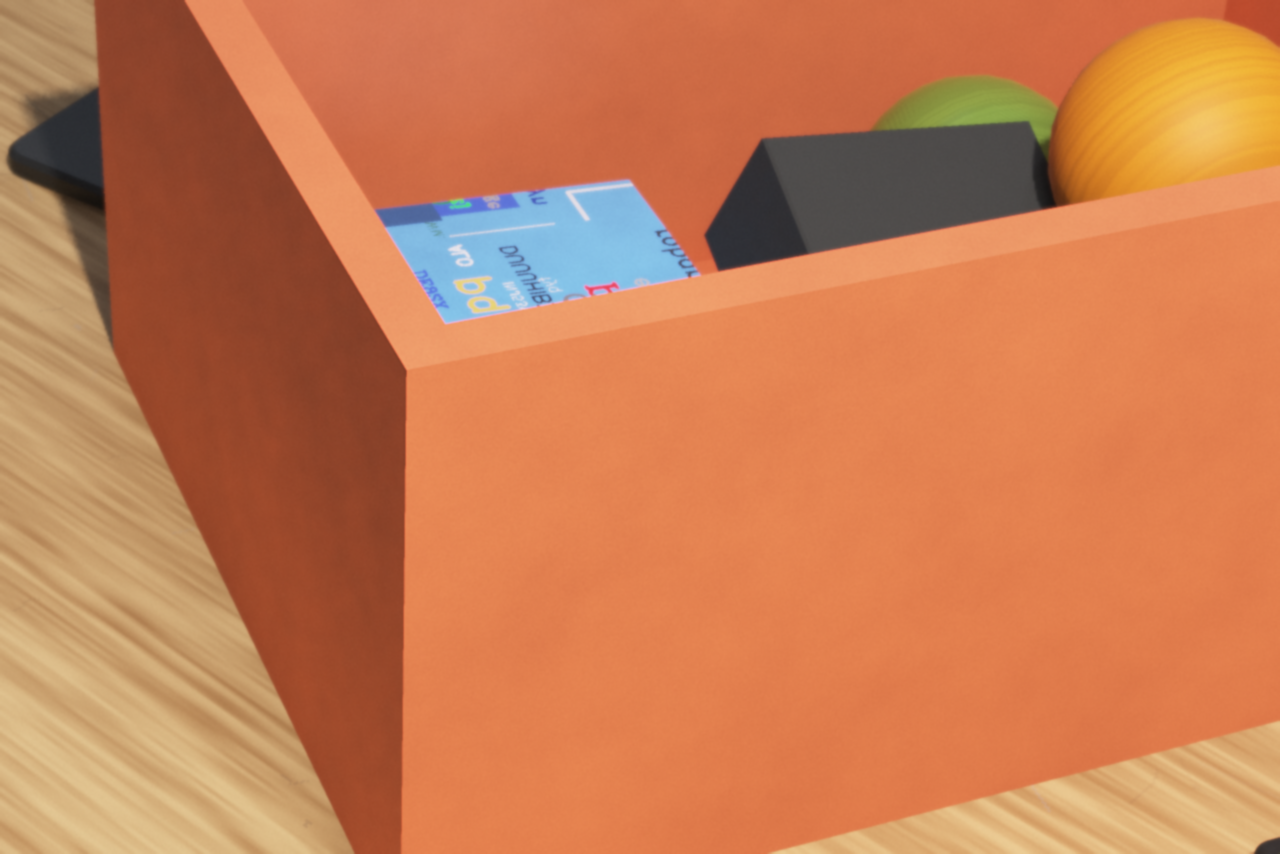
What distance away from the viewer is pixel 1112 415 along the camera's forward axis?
749 millimetres

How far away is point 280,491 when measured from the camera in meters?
0.78

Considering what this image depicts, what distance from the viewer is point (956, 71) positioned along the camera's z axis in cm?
99.6

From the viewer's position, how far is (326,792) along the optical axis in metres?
0.80

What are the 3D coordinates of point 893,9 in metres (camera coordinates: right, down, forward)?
(0.078, -0.128, 0.972)

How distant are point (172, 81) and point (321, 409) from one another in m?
0.12

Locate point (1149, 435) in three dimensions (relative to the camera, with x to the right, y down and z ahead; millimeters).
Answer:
(122, 2, 758)

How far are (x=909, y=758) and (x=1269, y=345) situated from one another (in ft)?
0.45

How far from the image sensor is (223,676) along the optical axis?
32.84 inches

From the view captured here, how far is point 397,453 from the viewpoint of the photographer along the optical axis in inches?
26.64

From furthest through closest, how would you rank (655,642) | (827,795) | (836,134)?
(836,134) > (827,795) > (655,642)

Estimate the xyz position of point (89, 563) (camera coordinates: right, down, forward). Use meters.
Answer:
(-0.151, 0.037, 0.869)

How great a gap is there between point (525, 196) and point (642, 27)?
0.07m

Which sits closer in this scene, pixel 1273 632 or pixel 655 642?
pixel 655 642

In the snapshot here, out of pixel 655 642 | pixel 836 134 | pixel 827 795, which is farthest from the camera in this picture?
pixel 836 134

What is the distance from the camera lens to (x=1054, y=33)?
3.290 feet

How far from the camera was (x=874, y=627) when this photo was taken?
2.490 ft

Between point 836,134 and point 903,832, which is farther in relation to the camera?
point 836,134

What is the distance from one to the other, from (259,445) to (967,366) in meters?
0.19

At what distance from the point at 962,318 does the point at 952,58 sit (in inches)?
11.67

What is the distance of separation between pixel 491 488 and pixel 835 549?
95 millimetres

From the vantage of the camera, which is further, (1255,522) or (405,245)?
(405,245)

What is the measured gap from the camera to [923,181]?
2.821 ft
